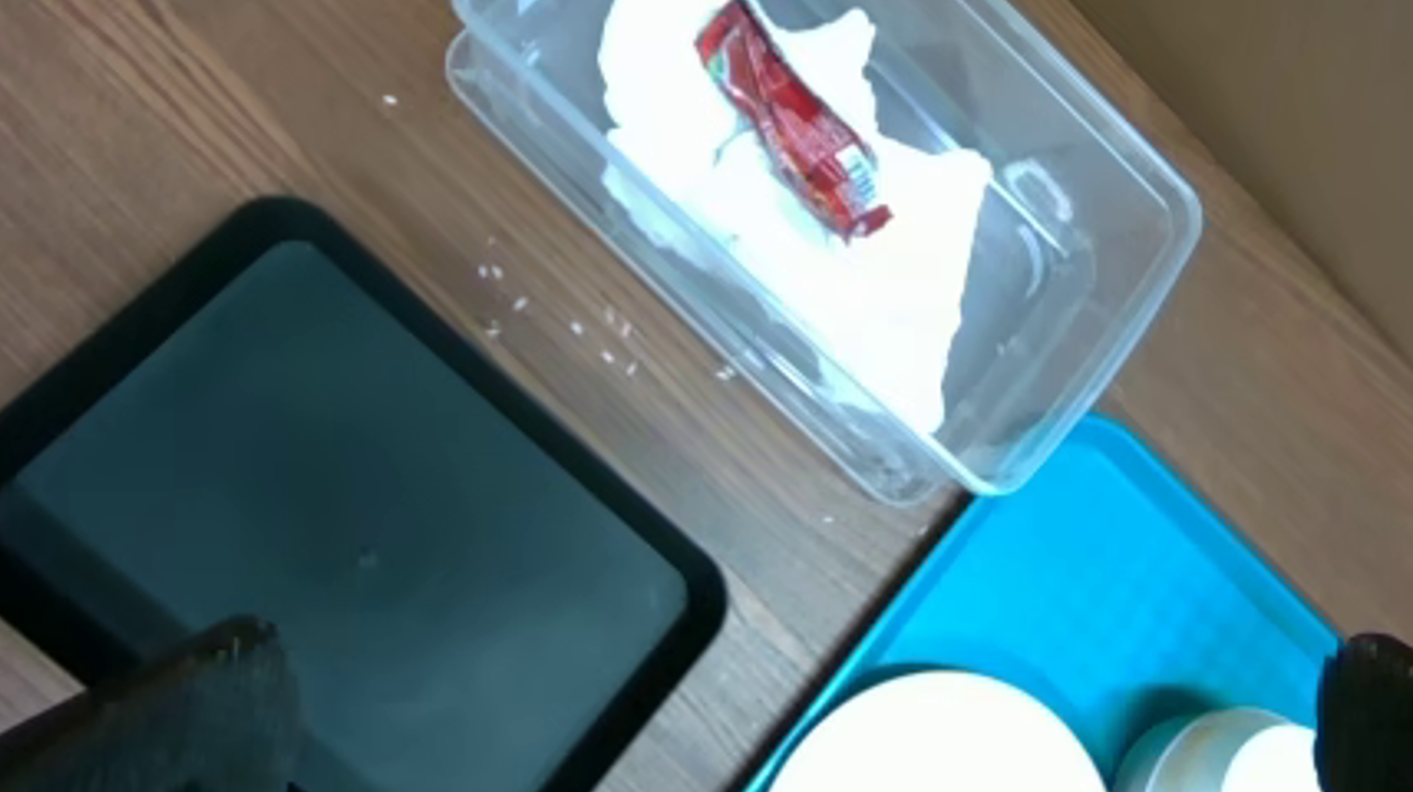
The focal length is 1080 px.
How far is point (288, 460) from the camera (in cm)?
45.8
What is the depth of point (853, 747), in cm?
50.0
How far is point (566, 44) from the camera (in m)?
0.532
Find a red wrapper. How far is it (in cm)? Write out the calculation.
Position in the image: (820, 150)
Edge pixels: (709, 23), (878, 226)
Size in the image = sqrt((878 - 709)^2 + (226 - 23)^2) = 264 px
Actual size: about 13.4 cm
Distance = focal length * actual size / size in the image = 1080 * 13.4 / 264 = 54.8 cm
